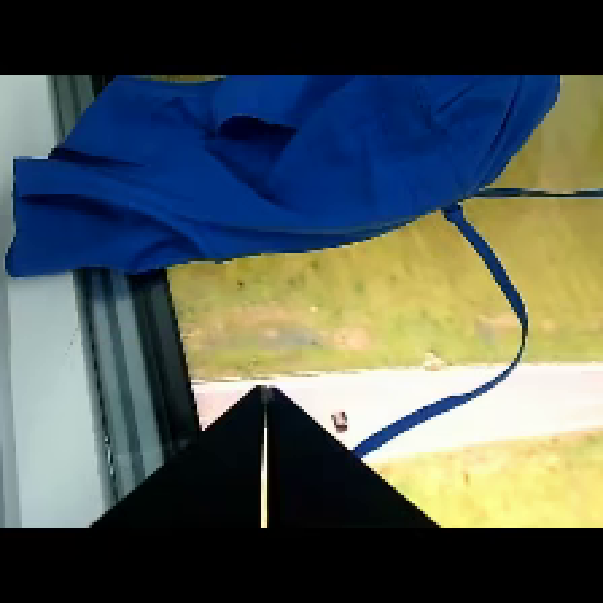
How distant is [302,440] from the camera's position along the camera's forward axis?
5.02 inches

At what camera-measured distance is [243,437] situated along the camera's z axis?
138 mm

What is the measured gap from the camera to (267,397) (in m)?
0.160

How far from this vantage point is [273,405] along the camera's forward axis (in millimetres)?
152

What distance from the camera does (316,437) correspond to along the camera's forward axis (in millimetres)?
129

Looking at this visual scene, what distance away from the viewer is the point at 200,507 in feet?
0.357

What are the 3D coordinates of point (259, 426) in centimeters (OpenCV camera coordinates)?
(-0.1, 2.2, 14.8)

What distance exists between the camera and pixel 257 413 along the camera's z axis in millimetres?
150

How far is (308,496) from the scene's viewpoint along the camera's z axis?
10.5cm

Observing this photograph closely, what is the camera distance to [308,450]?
0.122 meters
